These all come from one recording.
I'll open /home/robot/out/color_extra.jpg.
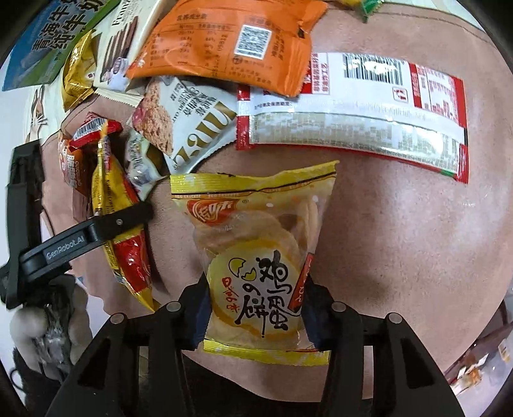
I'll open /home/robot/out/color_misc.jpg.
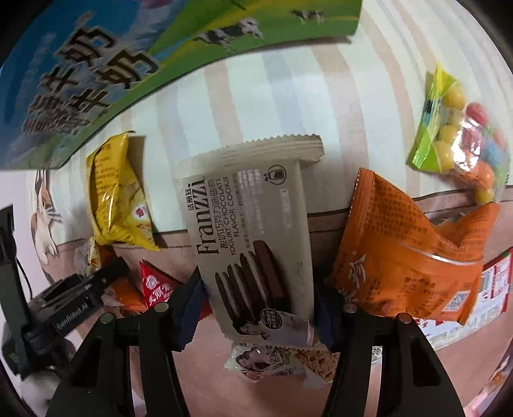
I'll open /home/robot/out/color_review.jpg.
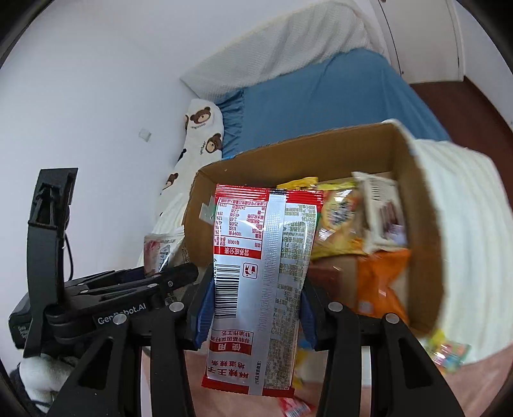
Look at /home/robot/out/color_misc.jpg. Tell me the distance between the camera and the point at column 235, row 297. Its depth is about 8.9 cm.
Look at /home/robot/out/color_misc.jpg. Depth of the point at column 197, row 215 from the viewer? About 8.5 cm.
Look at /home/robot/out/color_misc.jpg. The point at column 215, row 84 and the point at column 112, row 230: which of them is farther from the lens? The point at column 112, row 230 is more distant.
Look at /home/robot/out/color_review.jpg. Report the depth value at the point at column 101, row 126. Maybe 74.2 cm.
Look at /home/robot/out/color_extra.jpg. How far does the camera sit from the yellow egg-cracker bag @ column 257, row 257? 8.0 cm from the camera.
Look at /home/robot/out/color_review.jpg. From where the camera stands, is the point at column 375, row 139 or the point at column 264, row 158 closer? The point at column 375, row 139 is closer.
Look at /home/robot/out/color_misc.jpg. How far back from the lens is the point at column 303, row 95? The point at column 303, row 95 sits about 8.5 cm away.
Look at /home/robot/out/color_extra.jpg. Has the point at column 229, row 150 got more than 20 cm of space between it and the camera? No
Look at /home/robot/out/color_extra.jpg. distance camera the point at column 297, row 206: Close to 7.7 cm.
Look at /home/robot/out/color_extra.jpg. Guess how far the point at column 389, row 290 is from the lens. Roughly 9.6 cm.
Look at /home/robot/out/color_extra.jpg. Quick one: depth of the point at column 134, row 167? I'd say 13.4 cm.
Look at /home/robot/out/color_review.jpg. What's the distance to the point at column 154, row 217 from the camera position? Estimated at 103.2 cm.
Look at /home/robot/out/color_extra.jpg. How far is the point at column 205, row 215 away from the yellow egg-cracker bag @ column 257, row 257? The distance is about 2.8 cm.
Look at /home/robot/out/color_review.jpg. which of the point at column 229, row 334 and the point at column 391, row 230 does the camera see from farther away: Farther: the point at column 391, row 230
